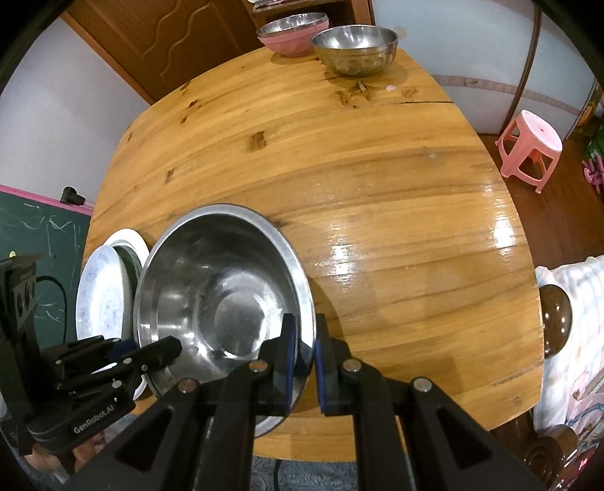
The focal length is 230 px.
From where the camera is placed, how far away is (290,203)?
7.77 inches

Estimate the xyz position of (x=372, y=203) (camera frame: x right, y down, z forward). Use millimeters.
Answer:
(56, -45, 177)

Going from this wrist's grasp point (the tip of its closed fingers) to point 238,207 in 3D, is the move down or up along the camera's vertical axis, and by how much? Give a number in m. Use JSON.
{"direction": "up", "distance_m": 0.069}

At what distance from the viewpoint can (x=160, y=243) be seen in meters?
0.153

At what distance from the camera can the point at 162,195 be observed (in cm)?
25.9

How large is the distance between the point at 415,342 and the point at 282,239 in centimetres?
11.5

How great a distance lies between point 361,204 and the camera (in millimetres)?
179

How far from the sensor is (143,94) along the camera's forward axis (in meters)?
0.947

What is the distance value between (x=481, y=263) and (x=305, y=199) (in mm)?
156

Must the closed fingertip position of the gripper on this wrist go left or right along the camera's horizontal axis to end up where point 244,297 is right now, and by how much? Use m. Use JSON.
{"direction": "left", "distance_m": 0.046}

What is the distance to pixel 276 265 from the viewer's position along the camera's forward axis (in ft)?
0.476

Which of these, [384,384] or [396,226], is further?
[396,226]

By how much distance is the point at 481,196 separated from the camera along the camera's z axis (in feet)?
0.494

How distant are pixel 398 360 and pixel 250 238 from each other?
13.2 cm

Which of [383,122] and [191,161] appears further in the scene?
[191,161]

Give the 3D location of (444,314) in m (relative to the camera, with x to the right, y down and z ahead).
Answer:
(0.102, 0.039, 0.140)

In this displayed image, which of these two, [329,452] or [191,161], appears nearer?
[329,452]

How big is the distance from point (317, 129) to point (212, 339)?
22.5 cm

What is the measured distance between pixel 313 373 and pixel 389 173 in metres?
0.173

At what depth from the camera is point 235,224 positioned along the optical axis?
0.465 feet

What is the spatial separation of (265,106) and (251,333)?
0.270 metres

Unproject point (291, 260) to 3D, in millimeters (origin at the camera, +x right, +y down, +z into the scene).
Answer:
(-5, 0, 113)

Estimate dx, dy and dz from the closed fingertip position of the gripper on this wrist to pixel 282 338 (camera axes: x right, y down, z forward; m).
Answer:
(-0.009, -0.003, -0.034)

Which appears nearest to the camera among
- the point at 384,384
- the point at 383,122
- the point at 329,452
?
the point at 384,384

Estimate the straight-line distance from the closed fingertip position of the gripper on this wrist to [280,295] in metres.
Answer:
0.035

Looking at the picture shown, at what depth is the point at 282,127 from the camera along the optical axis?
228 millimetres

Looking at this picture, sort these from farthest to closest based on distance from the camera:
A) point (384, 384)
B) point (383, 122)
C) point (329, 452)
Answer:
point (383, 122) > point (329, 452) > point (384, 384)
